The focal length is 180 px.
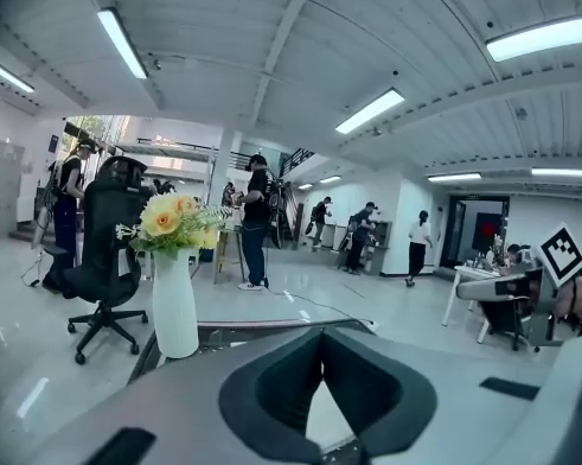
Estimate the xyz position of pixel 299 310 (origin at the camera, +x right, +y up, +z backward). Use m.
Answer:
(0.079, -0.890, -1.938)

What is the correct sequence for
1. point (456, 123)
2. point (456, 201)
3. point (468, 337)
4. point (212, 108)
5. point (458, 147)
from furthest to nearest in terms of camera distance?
1. point (456, 201)
2. point (212, 108)
3. point (458, 147)
4. point (456, 123)
5. point (468, 337)

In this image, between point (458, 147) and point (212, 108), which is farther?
point (212, 108)

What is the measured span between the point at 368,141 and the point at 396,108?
0.934 metres

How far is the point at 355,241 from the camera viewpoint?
3659 millimetres

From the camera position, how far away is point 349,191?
199.24 inches

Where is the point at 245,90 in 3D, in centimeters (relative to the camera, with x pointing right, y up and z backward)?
(-77.7, 223.2, -243.5)

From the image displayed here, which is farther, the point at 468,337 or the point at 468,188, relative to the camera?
the point at 468,188

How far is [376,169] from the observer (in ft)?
13.717

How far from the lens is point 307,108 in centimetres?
266.9

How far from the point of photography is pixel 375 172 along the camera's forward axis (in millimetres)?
4241

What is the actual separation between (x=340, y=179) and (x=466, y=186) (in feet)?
12.409

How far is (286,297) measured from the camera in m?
2.242

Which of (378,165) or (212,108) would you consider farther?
(378,165)

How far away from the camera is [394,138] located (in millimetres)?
2838

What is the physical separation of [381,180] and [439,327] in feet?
11.724

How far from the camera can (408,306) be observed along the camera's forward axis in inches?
84.92

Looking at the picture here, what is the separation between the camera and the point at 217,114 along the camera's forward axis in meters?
3.113

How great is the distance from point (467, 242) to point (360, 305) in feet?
16.606

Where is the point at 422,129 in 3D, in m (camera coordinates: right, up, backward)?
(2.144, 1.787, -2.286)

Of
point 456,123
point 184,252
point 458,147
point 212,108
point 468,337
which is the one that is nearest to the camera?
point 184,252

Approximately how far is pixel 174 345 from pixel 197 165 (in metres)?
7.111

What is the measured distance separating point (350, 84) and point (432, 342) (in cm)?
325.0
